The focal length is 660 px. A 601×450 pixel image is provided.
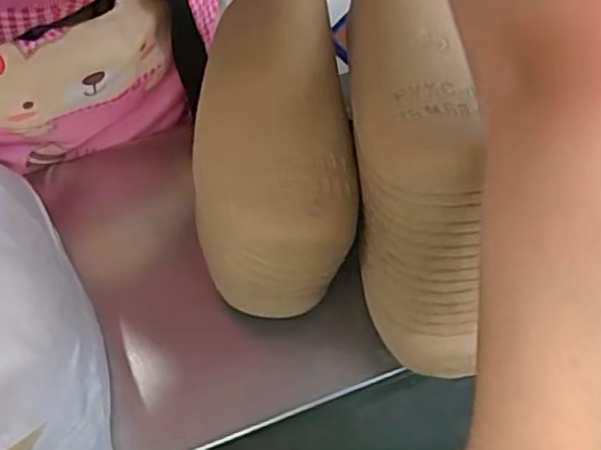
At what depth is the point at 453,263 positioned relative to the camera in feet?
1.104

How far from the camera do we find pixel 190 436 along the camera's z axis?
16.50 inches

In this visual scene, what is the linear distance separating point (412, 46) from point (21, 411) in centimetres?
27.0

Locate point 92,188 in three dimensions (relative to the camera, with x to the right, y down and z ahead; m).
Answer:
(-0.169, -0.031, 0.534)

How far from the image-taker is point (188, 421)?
0.425m

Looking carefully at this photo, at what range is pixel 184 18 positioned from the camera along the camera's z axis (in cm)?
45.2

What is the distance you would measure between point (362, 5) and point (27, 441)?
0.301 meters

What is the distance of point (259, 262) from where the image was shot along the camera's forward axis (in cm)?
37.2

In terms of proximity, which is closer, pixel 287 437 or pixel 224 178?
pixel 224 178

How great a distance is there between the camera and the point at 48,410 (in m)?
0.353

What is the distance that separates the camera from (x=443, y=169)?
30.3cm

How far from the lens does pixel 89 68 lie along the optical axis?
0.410 metres

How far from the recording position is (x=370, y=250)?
1.271 feet

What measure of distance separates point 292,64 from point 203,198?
0.099 m

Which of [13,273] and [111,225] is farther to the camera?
[111,225]

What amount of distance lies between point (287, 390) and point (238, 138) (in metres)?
0.162

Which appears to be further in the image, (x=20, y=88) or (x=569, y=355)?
(x=20, y=88)

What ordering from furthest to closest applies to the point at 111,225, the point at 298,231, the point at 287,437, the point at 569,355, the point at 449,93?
the point at 111,225
the point at 287,437
the point at 298,231
the point at 449,93
the point at 569,355

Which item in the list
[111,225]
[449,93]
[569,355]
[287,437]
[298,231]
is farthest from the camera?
[111,225]

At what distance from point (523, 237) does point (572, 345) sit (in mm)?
35

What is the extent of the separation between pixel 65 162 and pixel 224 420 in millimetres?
235

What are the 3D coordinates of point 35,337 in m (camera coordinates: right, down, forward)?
(-0.142, 0.059, 0.361)

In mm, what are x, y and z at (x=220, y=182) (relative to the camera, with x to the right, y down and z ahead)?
(-47, -26, 389)
